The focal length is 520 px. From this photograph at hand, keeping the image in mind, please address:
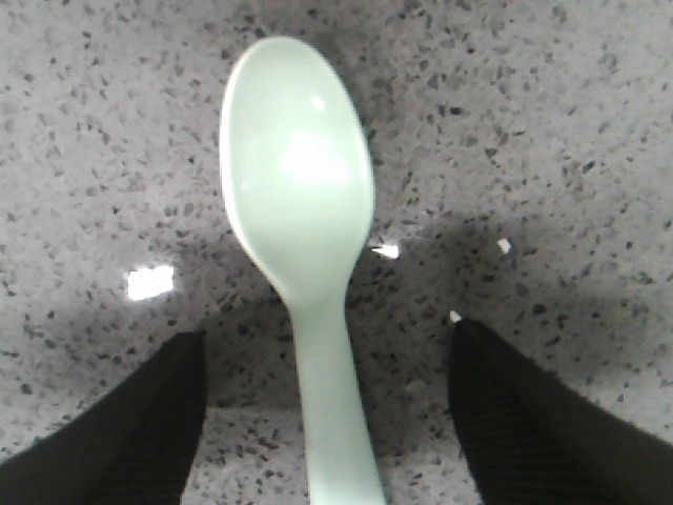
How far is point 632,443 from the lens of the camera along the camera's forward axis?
74mm

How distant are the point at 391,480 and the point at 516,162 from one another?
0.281 feet

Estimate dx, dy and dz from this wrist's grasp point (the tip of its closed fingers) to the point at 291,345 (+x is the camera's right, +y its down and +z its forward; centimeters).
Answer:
(-0.9, -0.1, 0.8)

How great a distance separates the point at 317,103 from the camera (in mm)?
109

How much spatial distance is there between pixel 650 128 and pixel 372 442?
10.2cm

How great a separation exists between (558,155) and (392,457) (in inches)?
3.35

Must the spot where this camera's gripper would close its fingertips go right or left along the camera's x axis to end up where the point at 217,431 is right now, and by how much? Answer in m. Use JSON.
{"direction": "left", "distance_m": 0.028}

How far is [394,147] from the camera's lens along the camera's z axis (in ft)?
0.403

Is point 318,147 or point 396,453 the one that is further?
point 396,453

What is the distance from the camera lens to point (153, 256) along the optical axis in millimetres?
125

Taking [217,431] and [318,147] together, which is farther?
[217,431]

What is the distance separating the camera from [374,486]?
0.418ft

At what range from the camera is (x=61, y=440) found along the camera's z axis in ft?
0.239

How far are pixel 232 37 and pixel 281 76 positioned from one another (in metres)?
0.019

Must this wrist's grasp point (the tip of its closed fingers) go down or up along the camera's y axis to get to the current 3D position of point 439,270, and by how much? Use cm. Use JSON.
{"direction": "up", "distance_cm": 2.0}

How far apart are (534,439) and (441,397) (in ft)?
0.174

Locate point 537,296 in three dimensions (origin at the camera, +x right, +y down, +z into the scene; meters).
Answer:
(0.052, 0.016, 0.129)

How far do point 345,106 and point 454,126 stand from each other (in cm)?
2.9

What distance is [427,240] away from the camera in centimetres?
12.6

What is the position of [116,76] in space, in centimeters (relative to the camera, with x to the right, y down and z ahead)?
(-4.8, -3.5, 11.9)

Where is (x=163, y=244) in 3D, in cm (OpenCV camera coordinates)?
(-3.9, 0.4, 12.5)

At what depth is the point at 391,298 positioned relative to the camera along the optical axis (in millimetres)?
128

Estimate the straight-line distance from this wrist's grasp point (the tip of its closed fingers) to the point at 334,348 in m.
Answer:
0.004

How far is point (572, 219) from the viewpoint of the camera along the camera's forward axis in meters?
0.127
